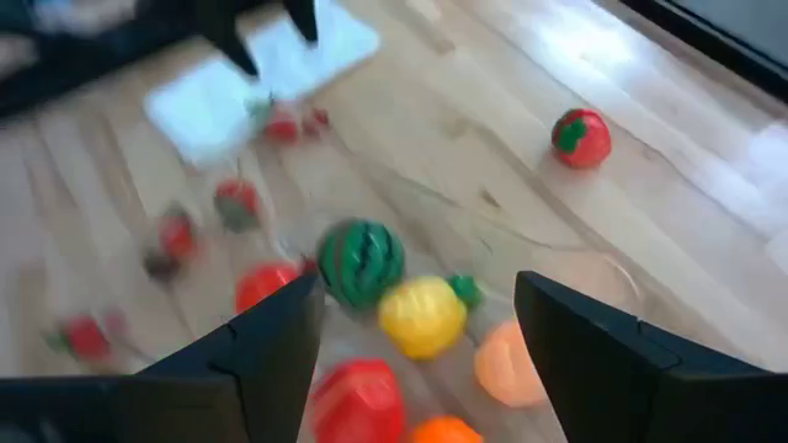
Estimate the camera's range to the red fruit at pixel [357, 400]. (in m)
about 0.224 m
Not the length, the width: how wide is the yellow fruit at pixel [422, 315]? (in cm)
about 5.0 cm
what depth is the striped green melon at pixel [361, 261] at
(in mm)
about 262 mm
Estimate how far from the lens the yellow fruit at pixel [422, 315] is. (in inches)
about 9.9 in
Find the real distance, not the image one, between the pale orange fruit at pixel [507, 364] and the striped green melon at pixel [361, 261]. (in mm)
about 109 mm
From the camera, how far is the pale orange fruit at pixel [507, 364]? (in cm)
about 23.7 cm
